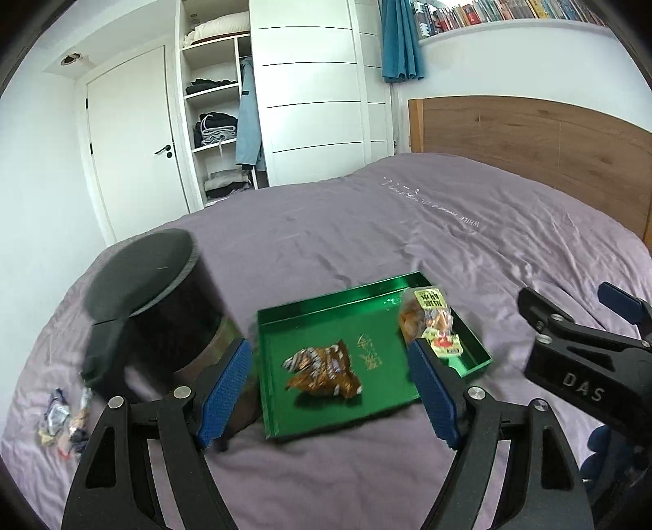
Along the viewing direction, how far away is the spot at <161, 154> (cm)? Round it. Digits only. 152
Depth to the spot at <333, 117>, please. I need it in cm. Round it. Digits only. 138
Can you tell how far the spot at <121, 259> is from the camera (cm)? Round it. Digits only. 18
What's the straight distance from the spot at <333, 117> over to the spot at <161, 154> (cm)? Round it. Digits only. 138
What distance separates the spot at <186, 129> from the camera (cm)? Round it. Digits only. 111
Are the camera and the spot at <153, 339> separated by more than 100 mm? yes
